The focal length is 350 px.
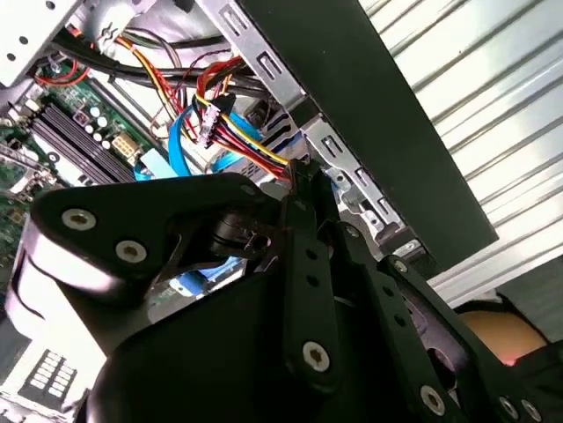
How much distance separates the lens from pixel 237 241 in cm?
11.2

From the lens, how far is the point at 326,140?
0.16 metres

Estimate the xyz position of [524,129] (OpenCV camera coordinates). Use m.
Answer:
(0.244, -0.080, 0.343)

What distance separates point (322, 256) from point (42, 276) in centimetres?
6.5

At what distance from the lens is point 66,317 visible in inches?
2.67

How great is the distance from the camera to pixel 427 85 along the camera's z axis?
1.045ft

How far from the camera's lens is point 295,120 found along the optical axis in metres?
0.16

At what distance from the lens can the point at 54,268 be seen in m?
0.07

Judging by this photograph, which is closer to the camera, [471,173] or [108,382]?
[108,382]

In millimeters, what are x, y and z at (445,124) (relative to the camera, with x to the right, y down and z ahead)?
(162, -83, 340)

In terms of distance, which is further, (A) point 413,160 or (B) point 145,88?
(B) point 145,88

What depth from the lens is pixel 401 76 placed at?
0.14m

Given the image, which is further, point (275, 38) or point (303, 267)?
point (275, 38)

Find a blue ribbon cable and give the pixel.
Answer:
[177, 146]

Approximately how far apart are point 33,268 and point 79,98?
0.918ft

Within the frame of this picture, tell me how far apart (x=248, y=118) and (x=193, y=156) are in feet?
0.25

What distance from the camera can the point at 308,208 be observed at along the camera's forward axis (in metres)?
0.12

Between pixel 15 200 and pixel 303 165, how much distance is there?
0.34 m
